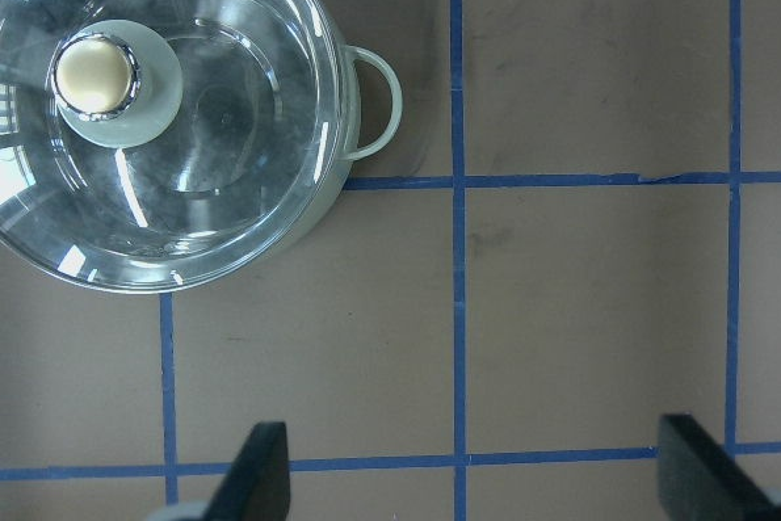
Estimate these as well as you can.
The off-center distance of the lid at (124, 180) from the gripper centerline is 22.4 cm left.
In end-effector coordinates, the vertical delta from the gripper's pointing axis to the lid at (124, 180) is 5.1 cm up.
